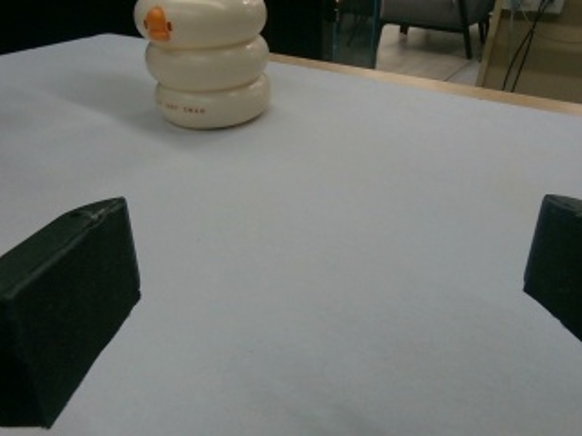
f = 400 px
I'm trying to tell which is farther from the camera, the surface at (199, 249) or the cup at (204, 62).
=> The cup at (204, 62)
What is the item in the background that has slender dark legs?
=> A chair or similar seat.
Guess how far the surface at (251, 255) is from the lens.
=> Around 21.0cm
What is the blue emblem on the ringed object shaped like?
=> The emblem is orange, not blue, and resembles a duck.
Please report the distance between the lens and the surface at (417, 324).
=> Around 16.9cm
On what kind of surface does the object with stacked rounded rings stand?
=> A plain, pale tabletop.
What depth would a depth sensor at the camera report for the surface at (493, 351)?
=> Around 15.6cm
